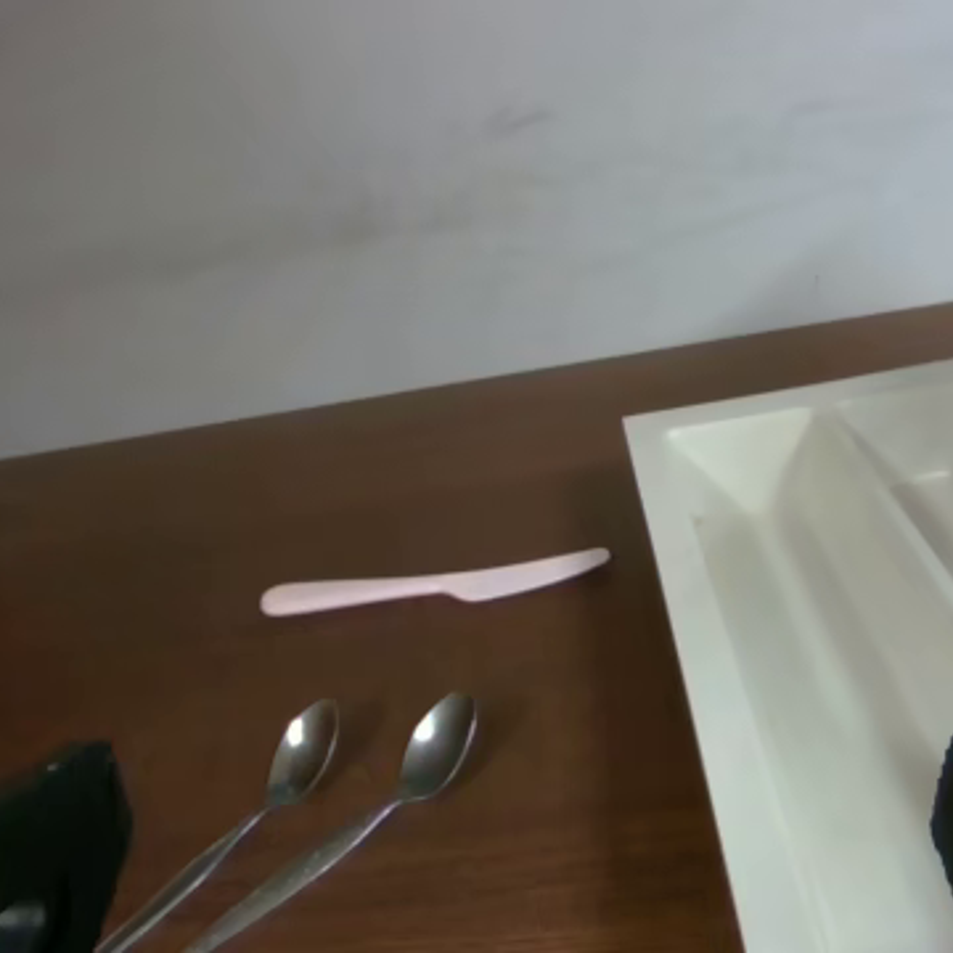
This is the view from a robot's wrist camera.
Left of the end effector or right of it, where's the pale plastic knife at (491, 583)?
left

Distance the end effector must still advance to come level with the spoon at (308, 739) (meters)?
0.184 meters

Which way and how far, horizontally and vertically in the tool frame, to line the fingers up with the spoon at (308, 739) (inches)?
left: 3.5 inches, then down: 6.5 inches

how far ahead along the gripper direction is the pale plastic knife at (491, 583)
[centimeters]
27.6 centimeters

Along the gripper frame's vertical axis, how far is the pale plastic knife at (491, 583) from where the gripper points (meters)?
down: 0.153 meters

